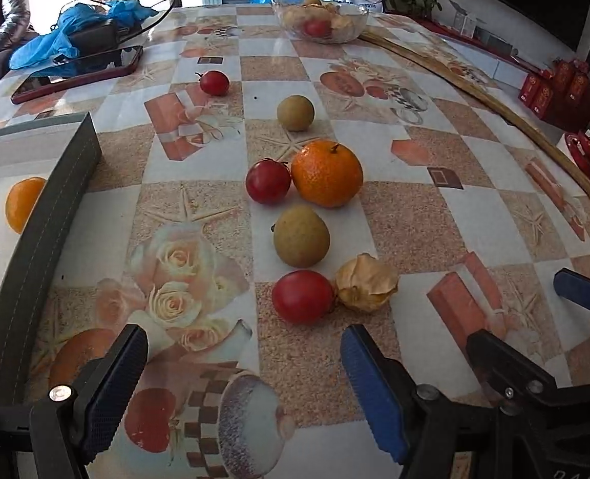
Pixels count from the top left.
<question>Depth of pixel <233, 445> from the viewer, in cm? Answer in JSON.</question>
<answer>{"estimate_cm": 9.8}</answer>
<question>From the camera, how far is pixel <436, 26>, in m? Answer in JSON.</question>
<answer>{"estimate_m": 1.624}</answer>
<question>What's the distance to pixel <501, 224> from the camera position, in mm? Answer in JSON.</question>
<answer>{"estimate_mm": 188}</answer>
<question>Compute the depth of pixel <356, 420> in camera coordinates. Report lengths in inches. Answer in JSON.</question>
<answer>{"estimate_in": 4.3}</answer>
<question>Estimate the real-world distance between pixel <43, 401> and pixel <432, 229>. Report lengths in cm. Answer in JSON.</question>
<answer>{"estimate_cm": 19.4}</answer>
